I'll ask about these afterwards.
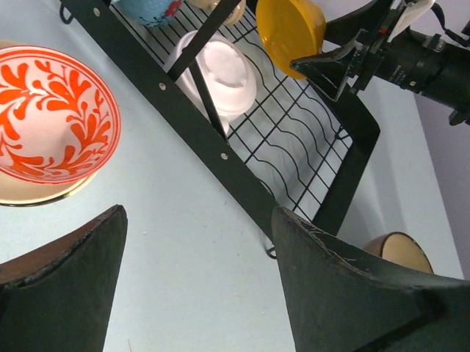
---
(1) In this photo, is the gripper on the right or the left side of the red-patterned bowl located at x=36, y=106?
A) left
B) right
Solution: B
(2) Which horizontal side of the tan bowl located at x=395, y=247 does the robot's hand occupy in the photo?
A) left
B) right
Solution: A
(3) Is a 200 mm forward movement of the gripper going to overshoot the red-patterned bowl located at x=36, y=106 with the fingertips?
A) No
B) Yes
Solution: B
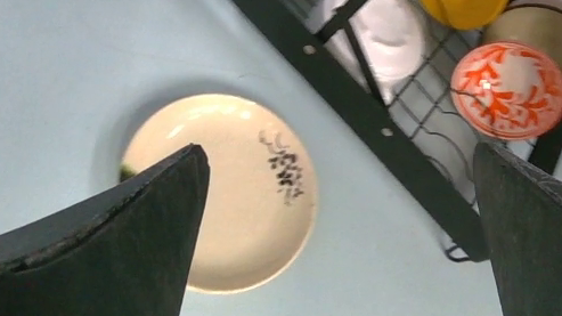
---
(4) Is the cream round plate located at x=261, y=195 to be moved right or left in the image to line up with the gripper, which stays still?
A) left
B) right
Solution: B
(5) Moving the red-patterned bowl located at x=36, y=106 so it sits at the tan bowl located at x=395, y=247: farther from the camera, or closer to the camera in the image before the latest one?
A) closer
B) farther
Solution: B
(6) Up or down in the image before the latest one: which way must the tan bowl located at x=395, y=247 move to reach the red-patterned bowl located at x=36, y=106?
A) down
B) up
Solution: B
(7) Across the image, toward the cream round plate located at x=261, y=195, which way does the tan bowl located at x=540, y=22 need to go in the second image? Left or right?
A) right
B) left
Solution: B
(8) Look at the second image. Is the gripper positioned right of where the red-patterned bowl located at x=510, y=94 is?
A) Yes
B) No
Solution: B
